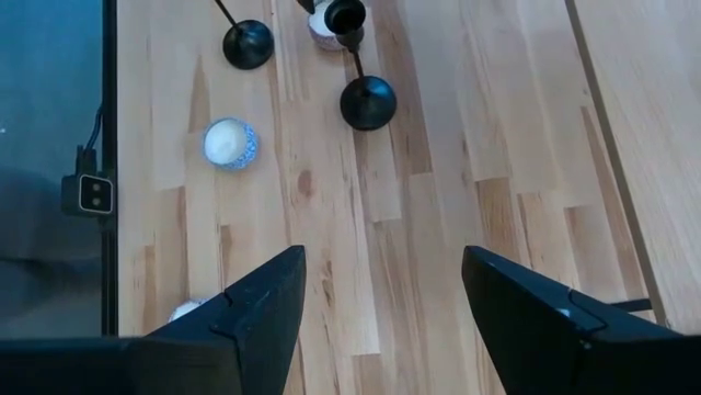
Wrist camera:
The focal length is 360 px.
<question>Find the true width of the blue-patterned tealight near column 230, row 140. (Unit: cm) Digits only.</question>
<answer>6.4</answer>
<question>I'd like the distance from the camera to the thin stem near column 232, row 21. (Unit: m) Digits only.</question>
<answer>0.439</answer>
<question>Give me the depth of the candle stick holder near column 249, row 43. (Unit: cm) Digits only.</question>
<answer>45.2</answer>
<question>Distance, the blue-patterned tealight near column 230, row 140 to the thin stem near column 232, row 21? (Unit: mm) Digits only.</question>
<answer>153</answer>
